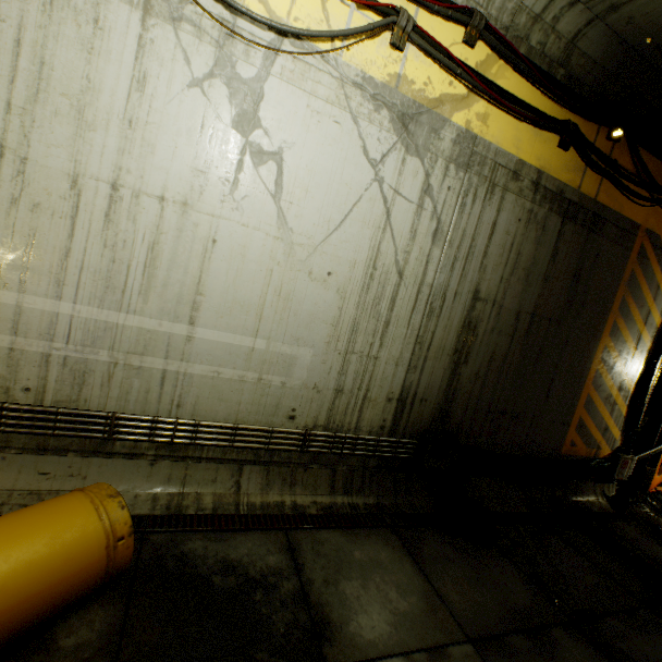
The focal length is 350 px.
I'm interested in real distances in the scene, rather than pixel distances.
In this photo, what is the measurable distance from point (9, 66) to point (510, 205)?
582cm

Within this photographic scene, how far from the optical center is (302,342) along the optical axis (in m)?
4.43

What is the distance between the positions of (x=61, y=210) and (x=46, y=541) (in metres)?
2.81

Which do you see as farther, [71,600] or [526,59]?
[526,59]

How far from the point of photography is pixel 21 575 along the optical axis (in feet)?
7.33

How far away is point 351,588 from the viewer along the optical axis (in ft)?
11.7

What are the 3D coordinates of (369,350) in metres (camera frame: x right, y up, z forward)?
(0.54, -0.26, 4.79)

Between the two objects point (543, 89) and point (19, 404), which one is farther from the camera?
point (543, 89)

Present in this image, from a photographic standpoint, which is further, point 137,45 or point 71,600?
point 137,45

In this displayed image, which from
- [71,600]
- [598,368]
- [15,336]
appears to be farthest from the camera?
[598,368]

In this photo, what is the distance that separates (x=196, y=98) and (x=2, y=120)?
1.66 m

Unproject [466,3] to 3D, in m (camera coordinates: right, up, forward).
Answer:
(1.68, 4.05, 4.23)

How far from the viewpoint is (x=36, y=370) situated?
355cm

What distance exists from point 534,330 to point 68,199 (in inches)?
256

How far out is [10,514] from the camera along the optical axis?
8.24ft

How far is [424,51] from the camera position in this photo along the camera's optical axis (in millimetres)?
4147

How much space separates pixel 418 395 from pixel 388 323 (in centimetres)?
127

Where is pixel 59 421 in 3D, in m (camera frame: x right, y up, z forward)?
(-2.85, -0.95, 3.71)

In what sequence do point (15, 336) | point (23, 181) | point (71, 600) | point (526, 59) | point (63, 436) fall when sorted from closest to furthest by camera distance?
point (71, 600) < point (23, 181) < point (15, 336) < point (63, 436) < point (526, 59)

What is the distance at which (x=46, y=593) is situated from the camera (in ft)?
7.63

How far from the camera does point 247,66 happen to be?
142 inches

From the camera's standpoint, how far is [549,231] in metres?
5.43

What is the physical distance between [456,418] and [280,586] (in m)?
3.49
